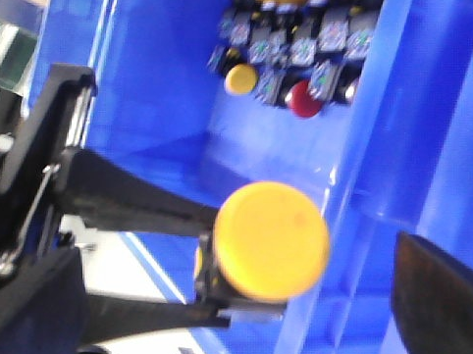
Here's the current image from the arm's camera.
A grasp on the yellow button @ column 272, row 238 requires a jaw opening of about 4 cm.
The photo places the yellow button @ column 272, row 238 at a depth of 15 cm.
